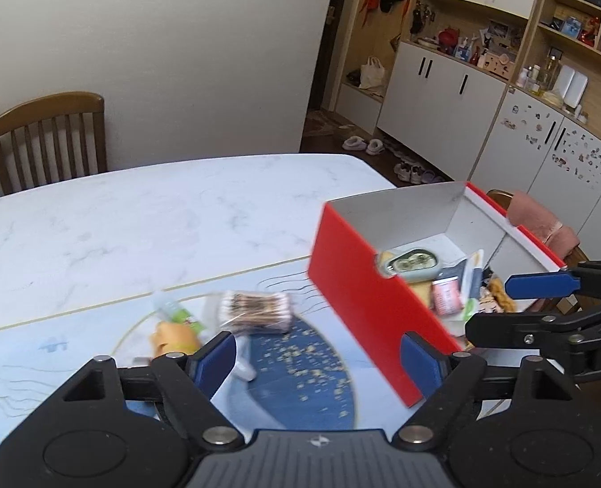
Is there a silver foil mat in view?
No

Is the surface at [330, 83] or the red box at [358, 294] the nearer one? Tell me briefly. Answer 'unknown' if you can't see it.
the red box at [358, 294]

